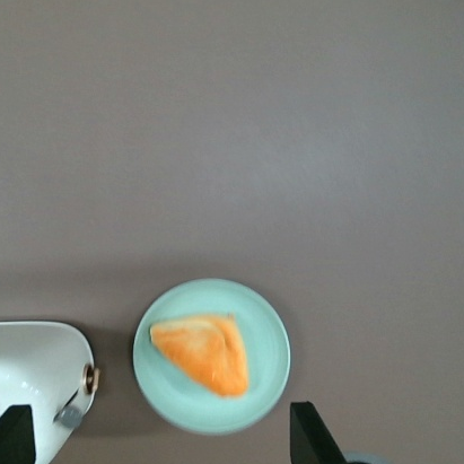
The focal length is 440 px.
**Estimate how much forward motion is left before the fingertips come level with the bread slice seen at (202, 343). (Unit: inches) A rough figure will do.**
14 in along the approach axis.

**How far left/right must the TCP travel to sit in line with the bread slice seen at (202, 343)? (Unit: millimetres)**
19 mm right, roughly.

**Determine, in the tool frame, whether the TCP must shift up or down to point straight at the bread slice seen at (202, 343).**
Move down.

